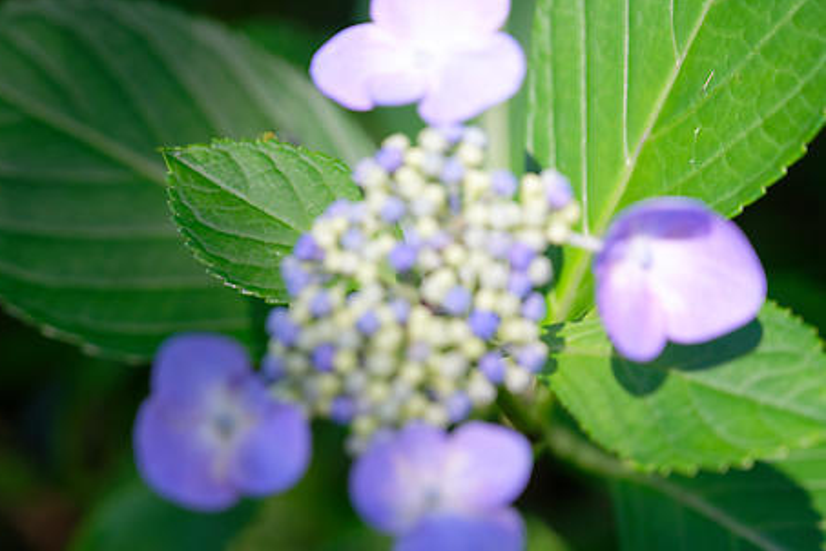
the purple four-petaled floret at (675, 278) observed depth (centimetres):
25.3
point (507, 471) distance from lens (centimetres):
24.6
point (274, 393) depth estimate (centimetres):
25.8
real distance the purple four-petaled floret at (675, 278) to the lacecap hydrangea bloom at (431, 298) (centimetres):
3.6
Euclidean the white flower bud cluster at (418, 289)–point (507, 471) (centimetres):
3.6
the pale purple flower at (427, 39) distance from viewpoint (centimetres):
27.7
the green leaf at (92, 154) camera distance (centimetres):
34.9
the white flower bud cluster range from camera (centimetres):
26.6
